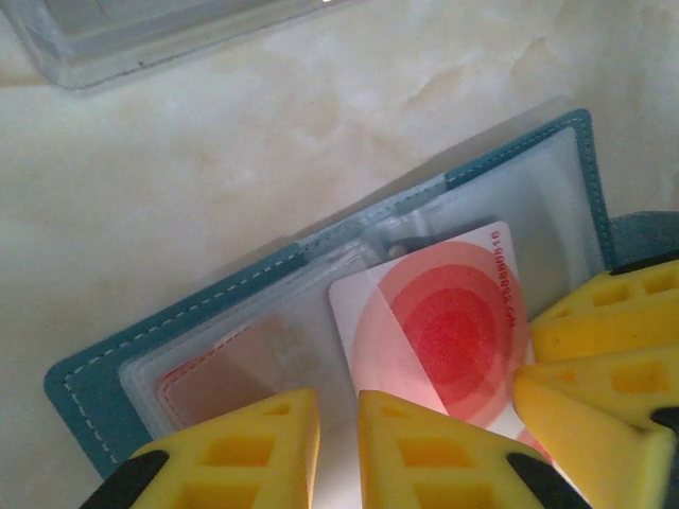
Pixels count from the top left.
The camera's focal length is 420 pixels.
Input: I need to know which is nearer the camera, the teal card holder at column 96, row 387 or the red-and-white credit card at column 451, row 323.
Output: The teal card holder.
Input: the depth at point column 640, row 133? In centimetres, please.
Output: Approximately 15.4 centimetres.
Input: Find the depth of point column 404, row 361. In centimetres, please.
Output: Approximately 10.1 centimetres.
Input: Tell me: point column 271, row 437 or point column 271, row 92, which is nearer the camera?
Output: Point column 271, row 437.
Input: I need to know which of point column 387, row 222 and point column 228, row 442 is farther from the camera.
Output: Point column 387, row 222.
